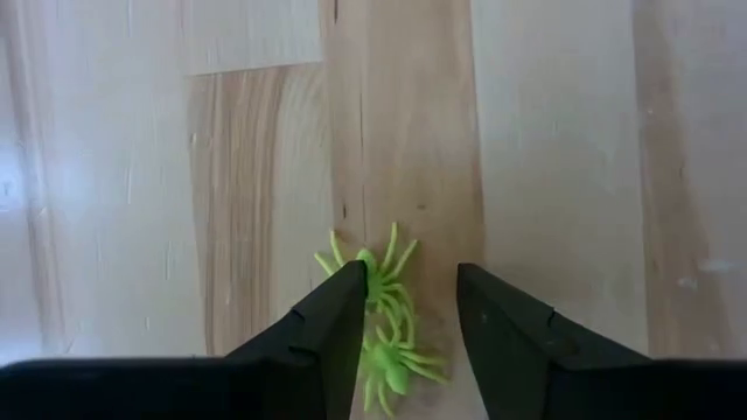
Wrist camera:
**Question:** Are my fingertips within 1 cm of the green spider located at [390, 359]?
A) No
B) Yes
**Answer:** A) No

